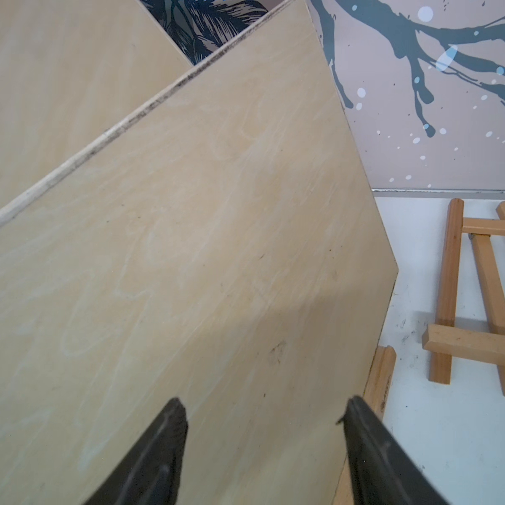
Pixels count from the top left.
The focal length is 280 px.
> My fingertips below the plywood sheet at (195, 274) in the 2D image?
yes
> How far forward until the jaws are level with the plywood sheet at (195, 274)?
about 0.058 m
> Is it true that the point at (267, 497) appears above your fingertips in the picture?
no
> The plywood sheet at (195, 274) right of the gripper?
no
